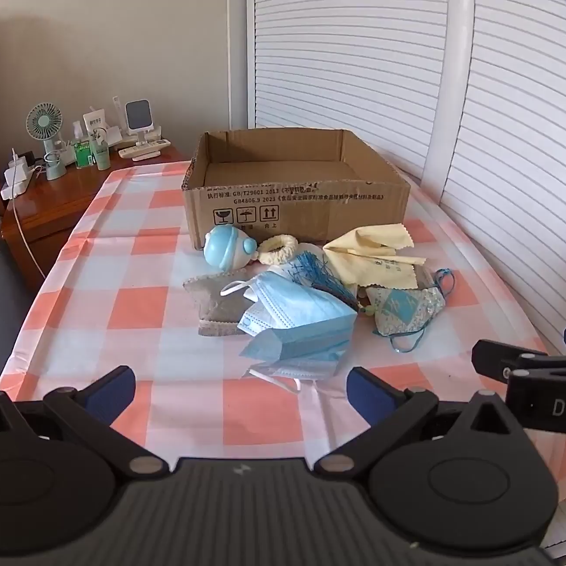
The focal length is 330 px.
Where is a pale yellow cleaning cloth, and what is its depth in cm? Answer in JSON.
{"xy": [376, 257], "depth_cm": 31.9}
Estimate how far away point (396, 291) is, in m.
0.272
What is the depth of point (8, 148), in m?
0.733
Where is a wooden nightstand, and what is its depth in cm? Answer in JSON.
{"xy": [58, 196], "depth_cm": 62.3}
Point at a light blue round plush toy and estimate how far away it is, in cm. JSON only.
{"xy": [226, 248], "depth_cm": 30.4}
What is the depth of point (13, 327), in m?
0.528
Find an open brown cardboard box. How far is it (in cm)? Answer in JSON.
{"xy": [298, 205], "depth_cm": 32.3}
